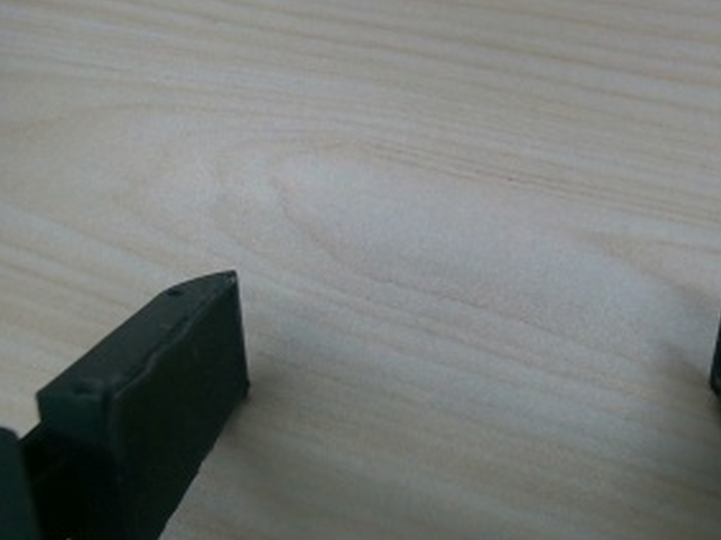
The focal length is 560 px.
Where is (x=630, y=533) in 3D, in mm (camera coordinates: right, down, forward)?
(43, 42, 83)

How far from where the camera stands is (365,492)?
9.1cm

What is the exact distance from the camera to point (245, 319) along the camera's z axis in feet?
0.358

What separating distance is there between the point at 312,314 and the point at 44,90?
3.67 inches

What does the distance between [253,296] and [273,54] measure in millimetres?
67

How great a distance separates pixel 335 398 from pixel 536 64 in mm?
93

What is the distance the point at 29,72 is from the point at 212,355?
0.112 meters

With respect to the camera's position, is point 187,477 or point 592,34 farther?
point 592,34

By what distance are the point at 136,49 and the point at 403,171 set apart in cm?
8.0

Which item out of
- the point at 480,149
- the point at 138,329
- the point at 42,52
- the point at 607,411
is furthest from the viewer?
the point at 42,52

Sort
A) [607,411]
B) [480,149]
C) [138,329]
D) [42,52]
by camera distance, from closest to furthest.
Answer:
[138,329], [607,411], [480,149], [42,52]

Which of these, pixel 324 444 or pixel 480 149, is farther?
pixel 480 149

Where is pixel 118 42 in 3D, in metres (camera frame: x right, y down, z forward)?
(-0.062, -0.059, 0.150)

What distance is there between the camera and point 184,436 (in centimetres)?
7.2

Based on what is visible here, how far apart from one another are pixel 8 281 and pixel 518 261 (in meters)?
0.102

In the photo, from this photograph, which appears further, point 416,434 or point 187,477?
point 416,434

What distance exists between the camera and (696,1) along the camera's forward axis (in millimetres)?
136

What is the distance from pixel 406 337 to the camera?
10.3 centimetres

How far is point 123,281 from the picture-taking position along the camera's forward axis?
11.6 centimetres

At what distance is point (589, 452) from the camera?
89 millimetres

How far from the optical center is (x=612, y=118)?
4.77 inches

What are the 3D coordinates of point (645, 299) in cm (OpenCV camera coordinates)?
(5.5, 0.6, 10.0)

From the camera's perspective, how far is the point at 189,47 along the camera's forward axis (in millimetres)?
146
